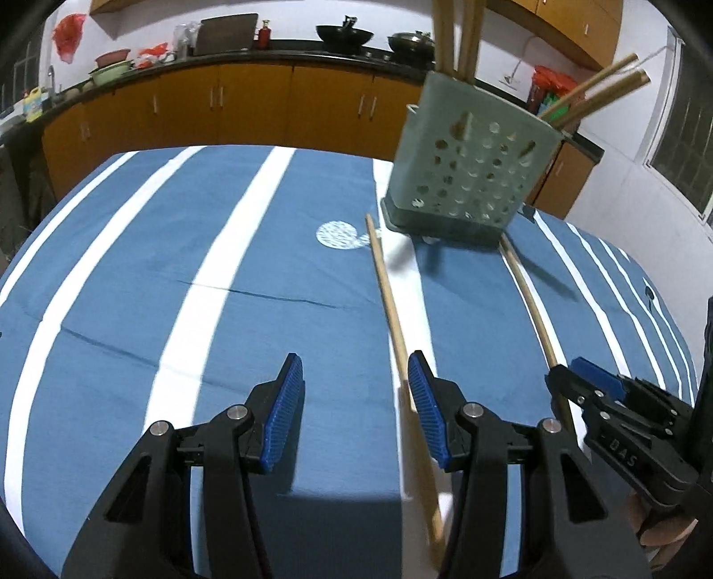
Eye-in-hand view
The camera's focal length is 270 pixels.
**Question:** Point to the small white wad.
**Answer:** no small white wad visible

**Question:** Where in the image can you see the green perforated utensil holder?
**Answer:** (468, 174)

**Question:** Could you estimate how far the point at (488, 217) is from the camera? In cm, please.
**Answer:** 24cm

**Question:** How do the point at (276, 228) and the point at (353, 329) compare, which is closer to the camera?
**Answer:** the point at (353, 329)

